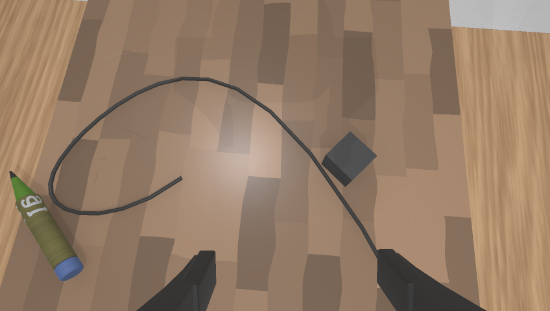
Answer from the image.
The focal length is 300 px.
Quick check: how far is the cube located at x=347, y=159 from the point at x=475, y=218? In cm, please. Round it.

About 12 cm

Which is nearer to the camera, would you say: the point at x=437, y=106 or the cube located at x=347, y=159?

The cube located at x=347, y=159

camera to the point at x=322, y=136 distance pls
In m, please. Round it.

About 0.28 m

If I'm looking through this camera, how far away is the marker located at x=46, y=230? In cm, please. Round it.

About 24 cm

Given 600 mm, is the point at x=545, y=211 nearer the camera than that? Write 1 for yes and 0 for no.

1

